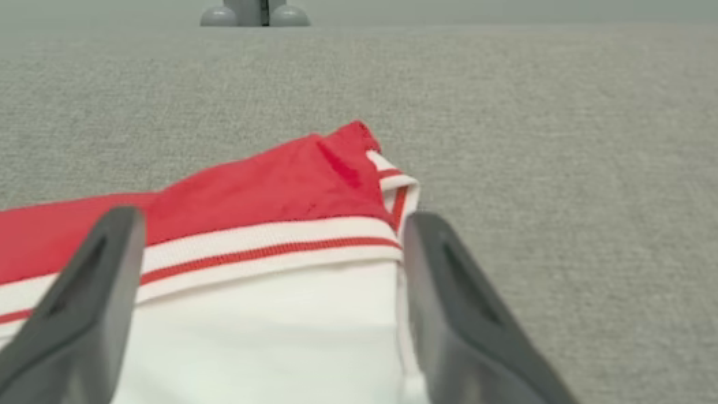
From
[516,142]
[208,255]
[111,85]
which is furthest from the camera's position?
[111,85]

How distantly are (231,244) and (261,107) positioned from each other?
0.11 meters

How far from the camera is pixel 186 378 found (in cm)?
15.5

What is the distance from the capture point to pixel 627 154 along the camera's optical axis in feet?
0.84

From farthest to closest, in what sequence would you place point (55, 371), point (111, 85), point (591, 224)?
point (111, 85)
point (591, 224)
point (55, 371)

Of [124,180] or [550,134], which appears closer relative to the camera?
[124,180]

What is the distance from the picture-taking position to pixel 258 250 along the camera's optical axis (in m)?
0.19

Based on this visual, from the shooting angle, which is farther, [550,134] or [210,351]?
[550,134]

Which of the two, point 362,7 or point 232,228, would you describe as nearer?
point 232,228

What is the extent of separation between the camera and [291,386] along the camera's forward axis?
154mm

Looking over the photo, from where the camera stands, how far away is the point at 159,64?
1.040 feet

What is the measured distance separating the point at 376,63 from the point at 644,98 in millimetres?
116

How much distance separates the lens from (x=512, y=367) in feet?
0.26

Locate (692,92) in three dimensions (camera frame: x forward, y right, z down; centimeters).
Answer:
(29.8, 14.0, -4.7)

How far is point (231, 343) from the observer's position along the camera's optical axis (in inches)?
6.44

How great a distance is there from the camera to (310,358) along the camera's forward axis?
162mm

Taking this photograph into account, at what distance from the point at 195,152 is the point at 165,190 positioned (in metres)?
0.04

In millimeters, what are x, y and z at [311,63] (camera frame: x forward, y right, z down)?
(319, -23, -67)

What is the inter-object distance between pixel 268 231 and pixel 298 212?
0.042 feet

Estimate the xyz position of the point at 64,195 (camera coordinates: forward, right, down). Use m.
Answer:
(0.234, -0.107, -0.002)

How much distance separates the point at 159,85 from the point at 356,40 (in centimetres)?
10.8

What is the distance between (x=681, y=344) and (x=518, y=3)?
1.641 ft

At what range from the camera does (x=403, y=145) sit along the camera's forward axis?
26.1 centimetres
